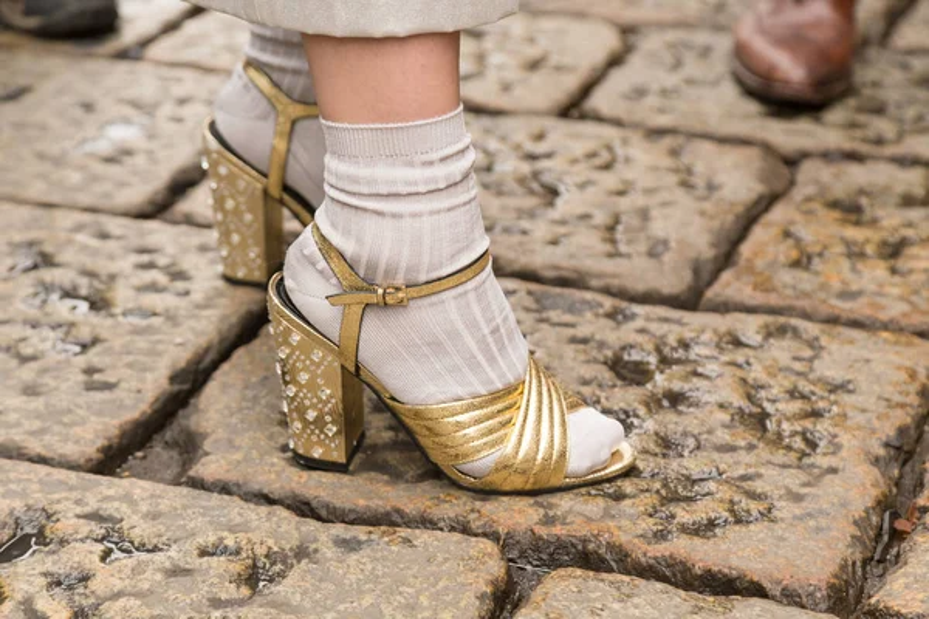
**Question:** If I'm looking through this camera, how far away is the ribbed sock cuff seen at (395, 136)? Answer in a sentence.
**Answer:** The camera sees the ribbed sock cuff seen at (395, 136) at a depth of 108.0 centimetres.

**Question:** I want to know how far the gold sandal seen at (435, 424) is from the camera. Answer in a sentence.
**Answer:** From the lens, the gold sandal seen at (435, 424) is about 113.6 centimetres away.

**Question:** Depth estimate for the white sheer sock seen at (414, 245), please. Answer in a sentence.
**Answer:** From the lens, the white sheer sock seen at (414, 245) is about 110.5 centimetres away.

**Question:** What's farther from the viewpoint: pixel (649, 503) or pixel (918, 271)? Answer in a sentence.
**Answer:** Of the two, pixel (649, 503) and pixel (918, 271), the farther is pixel (918, 271).

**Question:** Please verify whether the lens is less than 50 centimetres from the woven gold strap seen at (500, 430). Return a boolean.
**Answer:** false

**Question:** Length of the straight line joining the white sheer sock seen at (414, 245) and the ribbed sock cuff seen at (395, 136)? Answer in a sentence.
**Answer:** The distance separating the white sheer sock seen at (414, 245) and the ribbed sock cuff seen at (395, 136) is roughly 6.8 centimetres.

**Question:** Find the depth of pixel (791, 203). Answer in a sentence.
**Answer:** Pixel (791, 203) sits 154.1 centimetres from the camera.

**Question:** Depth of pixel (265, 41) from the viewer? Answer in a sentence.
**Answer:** Looking through the camera, pixel (265, 41) is about 130.0 centimetres away.

